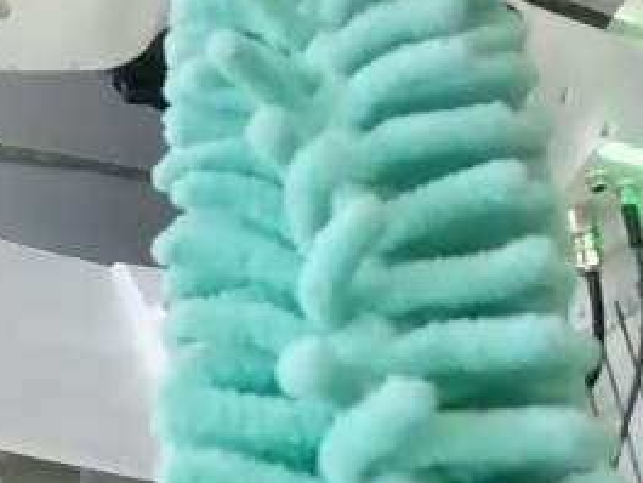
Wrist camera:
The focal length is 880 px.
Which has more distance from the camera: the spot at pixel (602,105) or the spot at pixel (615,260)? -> spot at pixel (615,260)
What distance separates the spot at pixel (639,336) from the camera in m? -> 0.651
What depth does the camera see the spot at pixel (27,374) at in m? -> 0.674
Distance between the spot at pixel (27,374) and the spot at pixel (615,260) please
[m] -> 0.477
